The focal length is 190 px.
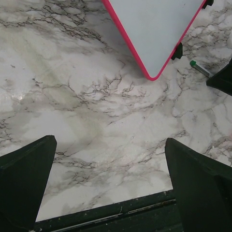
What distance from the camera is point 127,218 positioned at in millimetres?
345

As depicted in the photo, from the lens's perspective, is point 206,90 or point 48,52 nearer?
point 48,52

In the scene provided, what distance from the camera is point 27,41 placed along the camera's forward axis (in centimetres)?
28.9

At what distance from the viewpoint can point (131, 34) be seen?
0.268 meters

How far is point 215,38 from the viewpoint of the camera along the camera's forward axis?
0.436 metres

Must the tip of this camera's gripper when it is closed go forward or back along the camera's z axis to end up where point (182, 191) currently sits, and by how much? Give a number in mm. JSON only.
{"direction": "back", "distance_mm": 42}

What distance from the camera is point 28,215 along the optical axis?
10.4 centimetres

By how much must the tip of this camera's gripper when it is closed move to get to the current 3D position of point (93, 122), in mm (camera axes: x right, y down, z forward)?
(-32, -9, 176)

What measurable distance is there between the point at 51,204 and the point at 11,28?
0.905 feet

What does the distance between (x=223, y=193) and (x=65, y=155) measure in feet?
0.886

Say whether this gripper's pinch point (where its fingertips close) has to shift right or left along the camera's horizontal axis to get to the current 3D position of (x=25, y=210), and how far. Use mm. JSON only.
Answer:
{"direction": "left", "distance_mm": 43}

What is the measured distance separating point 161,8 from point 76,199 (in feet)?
1.108

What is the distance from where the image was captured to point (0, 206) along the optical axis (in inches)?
3.14

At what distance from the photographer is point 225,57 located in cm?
44.7

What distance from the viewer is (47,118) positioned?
29.7 centimetres

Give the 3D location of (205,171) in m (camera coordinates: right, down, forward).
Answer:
(0.039, 0.024, 0.081)

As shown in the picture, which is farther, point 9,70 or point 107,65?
point 107,65

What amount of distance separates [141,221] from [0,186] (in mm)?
338

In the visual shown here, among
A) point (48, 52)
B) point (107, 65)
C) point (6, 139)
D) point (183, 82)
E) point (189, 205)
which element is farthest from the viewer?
point (183, 82)

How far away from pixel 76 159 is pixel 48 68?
0.154 metres

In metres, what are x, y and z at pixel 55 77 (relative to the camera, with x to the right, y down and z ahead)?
(-0.097, -0.062, 0.303)

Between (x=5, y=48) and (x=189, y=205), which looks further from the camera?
(x=5, y=48)

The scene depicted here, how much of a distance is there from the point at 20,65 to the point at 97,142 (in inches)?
6.68

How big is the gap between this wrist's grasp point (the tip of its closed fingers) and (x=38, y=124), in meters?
0.184

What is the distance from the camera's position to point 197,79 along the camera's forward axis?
0.414m

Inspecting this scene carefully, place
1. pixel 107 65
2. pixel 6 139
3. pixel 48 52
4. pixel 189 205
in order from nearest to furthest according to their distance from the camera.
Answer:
1. pixel 189 205
2. pixel 6 139
3. pixel 48 52
4. pixel 107 65

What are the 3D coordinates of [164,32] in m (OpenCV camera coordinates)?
(0.082, -0.142, 0.321)
